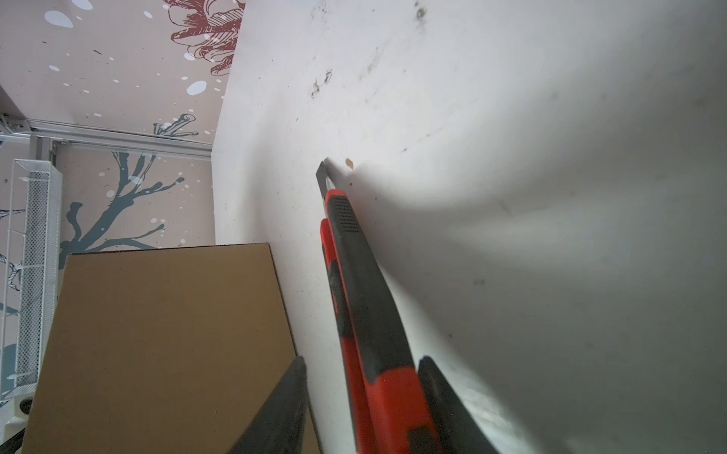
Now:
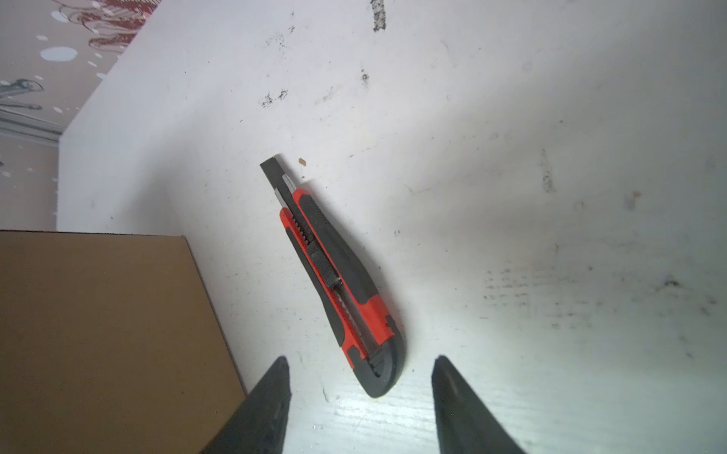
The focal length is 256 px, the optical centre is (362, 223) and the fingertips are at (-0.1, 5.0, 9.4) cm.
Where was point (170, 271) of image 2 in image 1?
[252, 281]
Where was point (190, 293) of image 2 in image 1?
[268, 303]
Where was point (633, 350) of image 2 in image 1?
out of view
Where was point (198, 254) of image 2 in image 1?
[277, 262]
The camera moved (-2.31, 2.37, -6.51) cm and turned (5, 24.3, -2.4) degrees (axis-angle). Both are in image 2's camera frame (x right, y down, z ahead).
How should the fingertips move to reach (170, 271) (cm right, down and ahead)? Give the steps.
In image 1: (252, 281)
Lens distortion: small
Corrected for the turn = (252, 281) rotated by (-5, -24.3, 2.4) degrees = (71, 322)
Shift in x = 71 - 170 = -99 px
Pixels from centre = 71 - 362 = -291 px
Depth = (focal length * move right - pixels from centre * move ahead) / shift = (256 * (-2.31) - (-291) * (-6.51)) / (-99) = (-591.36 - 1894.41) / (-99) = -2485.77 / (-99) = 25.1 cm
Right of the camera: about -18.9 cm
Down from the camera: about 4.5 cm
From the fingertips = (right, down, depth) - fingertips = (-18.9, 4.5, 25.1) - (-0.1, 5.0, 9.4) = (-18.8, -0.5, 15.7) cm
Between the fingers? no
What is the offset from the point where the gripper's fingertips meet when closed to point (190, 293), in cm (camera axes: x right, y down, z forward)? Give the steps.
In image 1: (268, 303)
Lens distortion: small
Corrected for the turn = (268, 303) rotated by (-5, -24.3, 2.4) degrees = (97, 351)
Shift in x = 97 - 190 = -93 px
Pixels from centre = 97 - 362 = -265 px
Depth = (focal length * move right - pixels from centre * move ahead) / shift = (256 * (-2.31) - (-265) * (-6.51)) / (-93) = (-591.36 - 1725.15) / (-93) = -2316.51 / (-93) = 24.9 cm
Right of the camera: about -16.8 cm
Down from the camera: about 6.4 cm
From the fingertips = (right, down, depth) - fingertips = (-16.8, 6.4, 24.9) - (-0.1, 5.0, 9.4) = (-16.7, 1.4, 15.5) cm
Between the fingers? no
